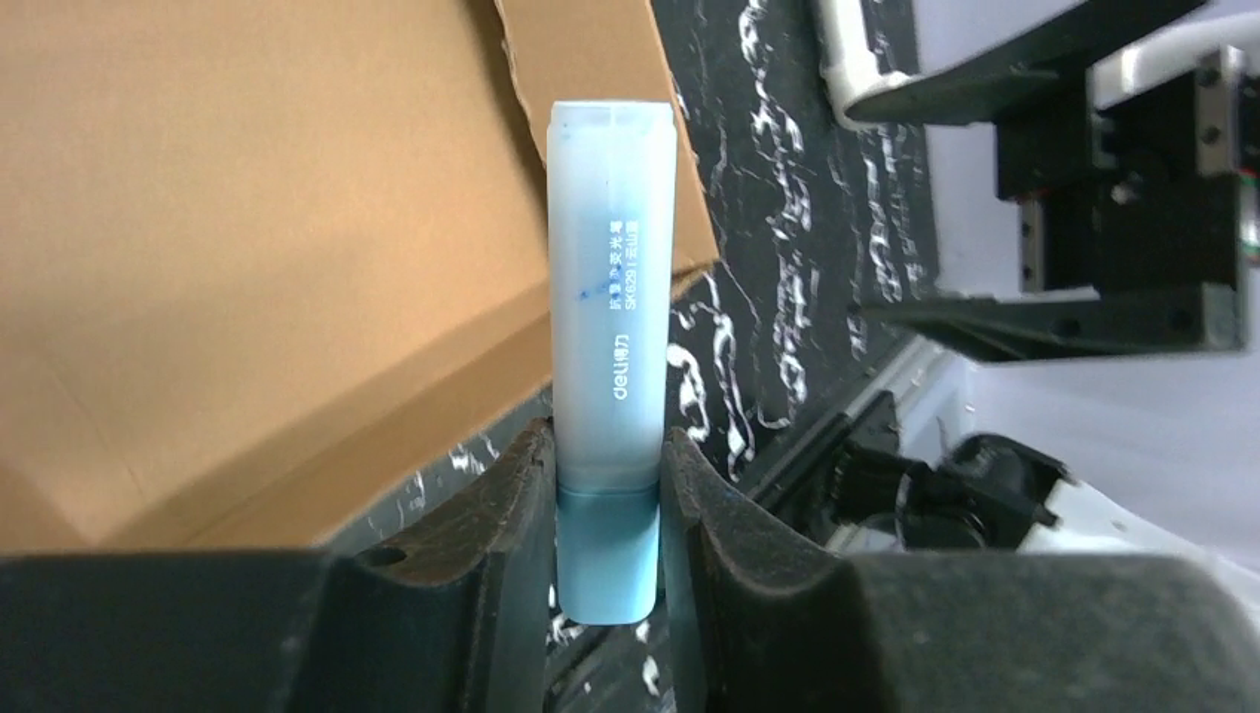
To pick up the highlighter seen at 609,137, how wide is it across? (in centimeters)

2.2 centimeters wide.

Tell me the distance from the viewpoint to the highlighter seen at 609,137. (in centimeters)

Depth: 10.8 centimeters.

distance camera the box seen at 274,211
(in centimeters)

Maybe 22.6 centimeters.

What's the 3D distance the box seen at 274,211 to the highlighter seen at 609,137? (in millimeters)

I'd say 169 millimeters.

